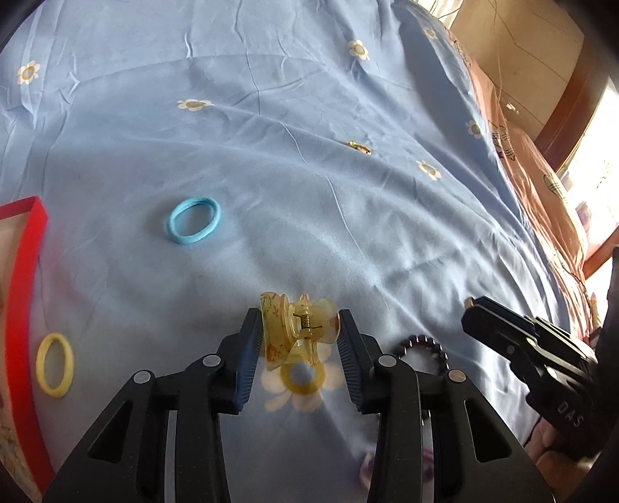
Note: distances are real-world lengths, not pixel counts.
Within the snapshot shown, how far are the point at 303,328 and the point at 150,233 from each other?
0.12 meters

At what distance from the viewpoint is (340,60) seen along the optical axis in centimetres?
33.7

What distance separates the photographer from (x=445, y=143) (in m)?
0.43

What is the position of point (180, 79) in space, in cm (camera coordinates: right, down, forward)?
(-17.7, -24.4, 23.7)

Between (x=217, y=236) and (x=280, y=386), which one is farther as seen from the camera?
(x=217, y=236)

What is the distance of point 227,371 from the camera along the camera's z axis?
7.1 cm

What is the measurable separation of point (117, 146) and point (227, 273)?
0.18 meters

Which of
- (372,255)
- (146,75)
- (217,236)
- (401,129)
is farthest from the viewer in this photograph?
(401,129)

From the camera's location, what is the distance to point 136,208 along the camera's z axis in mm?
144

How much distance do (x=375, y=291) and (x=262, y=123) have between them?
0.20 m

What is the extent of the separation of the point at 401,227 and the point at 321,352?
0.436 ft

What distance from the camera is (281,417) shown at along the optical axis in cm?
10.1

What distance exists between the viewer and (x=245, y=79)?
0.892ft

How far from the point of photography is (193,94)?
0.24 metres

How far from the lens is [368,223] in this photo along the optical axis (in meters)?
0.19

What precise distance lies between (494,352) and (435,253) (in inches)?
4.36

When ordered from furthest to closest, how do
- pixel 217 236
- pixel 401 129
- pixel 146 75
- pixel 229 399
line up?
pixel 401 129
pixel 146 75
pixel 217 236
pixel 229 399

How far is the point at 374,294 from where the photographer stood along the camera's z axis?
0.16 metres

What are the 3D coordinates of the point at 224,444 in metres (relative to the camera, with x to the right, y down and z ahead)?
(-0.040, 0.093, 0.083)

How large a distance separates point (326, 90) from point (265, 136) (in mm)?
196

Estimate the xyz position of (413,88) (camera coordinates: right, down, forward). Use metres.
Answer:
(0.241, -0.370, 0.417)

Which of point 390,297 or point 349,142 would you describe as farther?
point 349,142

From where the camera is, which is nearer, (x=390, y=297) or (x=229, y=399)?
(x=229, y=399)
